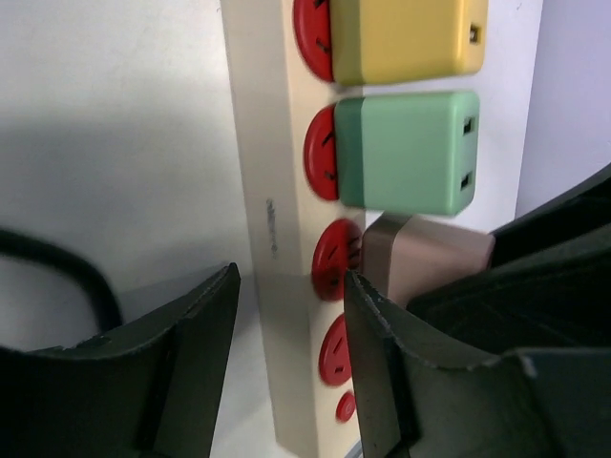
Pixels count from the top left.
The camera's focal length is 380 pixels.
The small red button near 347,405, relative to the gripper: left side or right side?

right

In a straight line, how far is the power strip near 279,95 from the fingertips in cm?

approx. 6.8 cm

How far does the small red button near 347,405 lie from the point of view of this shot in cm?

approx. 18.5 cm

